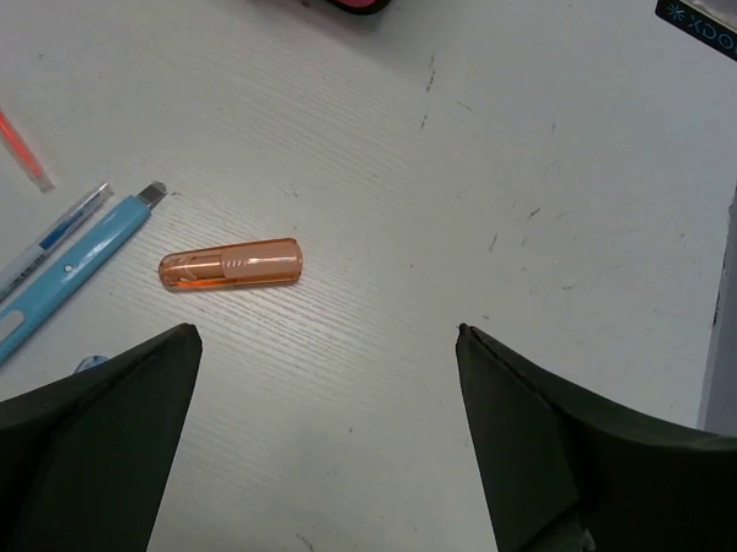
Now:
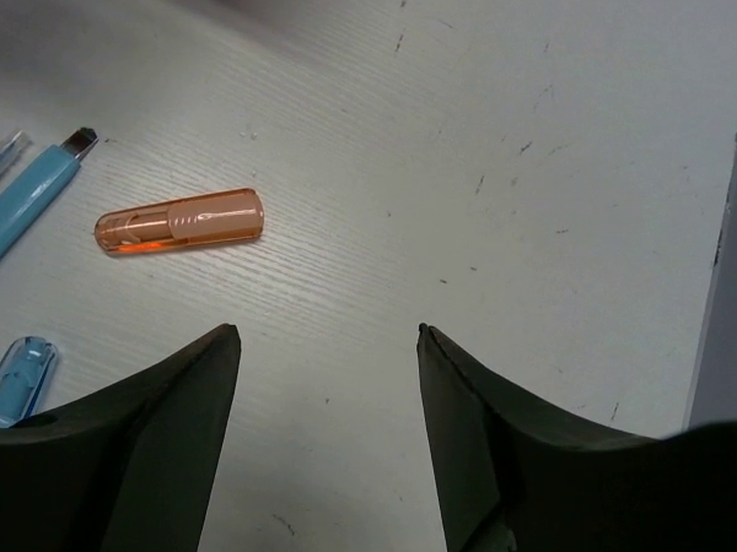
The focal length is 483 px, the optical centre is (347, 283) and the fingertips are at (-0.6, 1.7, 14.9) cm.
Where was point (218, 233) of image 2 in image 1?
[263, 275]
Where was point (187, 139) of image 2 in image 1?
[240, 195]
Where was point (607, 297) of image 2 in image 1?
[612, 350]
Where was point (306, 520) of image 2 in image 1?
[326, 542]
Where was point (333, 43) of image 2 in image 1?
[367, 119]
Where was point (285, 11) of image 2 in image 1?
[328, 92]
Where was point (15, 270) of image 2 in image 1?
[89, 298]
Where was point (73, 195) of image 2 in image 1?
[142, 238]
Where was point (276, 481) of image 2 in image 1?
[300, 502]
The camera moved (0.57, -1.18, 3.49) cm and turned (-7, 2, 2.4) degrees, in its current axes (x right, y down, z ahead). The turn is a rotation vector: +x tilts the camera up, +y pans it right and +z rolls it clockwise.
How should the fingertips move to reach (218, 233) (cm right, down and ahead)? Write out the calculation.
In image 1: (263, 275)
Lens distortion: small
Without the rotation = (263, 275) rotated by (7, -2, -2.4) degrees = (243, 219)
Shift in x = 243 - 218 = 25 px
Pixels from centre = 243 - 347 = -104 px
Depth = (focal length · move right - pixels from centre · move ahead) / shift = (483 · 0.57 - (-104) · 3.49) / 25 = (275.31 - (-362.96)) / 25 = 638.27 / 25 = 25.5 cm
Right of the camera = (x - centre x) · depth / focal length = (218 - 347) · 25.5 / 483 = -6.8 cm
Down from the camera = (y - centre y) · depth / focal length = (233 - 283) · 25.5 / 483 = -2.6 cm
Offset = (right, down, depth) - fingertips = (-6.8, -2.6, 25.5) - (-0.6, 1.7, 14.9) = (-6.2, -4.3, 10.6) cm
Between the fingers? no
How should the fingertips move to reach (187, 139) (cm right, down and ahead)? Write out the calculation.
In image 1: (240, 195)
Lens distortion: small
Without the rotation = (240, 195) rotated by (7, -2, -2.4) degrees = (214, 136)
Shift in x = 214 - 187 = 27 px
Pixels from centre = 214 - 347 = -133 px
Depth = (focal length · move right - pixels from centre · move ahead) / shift = (483 · 0.57 - (-133) · 3.49) / 27 = (275.31 - (-464.17)) / 27 = 739.48 / 27 = 27.4 cm
Right of the camera ≈ -9.2 cm
Down from the camera ≈ -8.3 cm
Offset = (right, down, depth) - fingertips = (-9.2, -8.3, 27.4) - (-0.6, 1.7, 14.9) = (-8.6, -10.0, 12.5) cm
Between the fingers? no
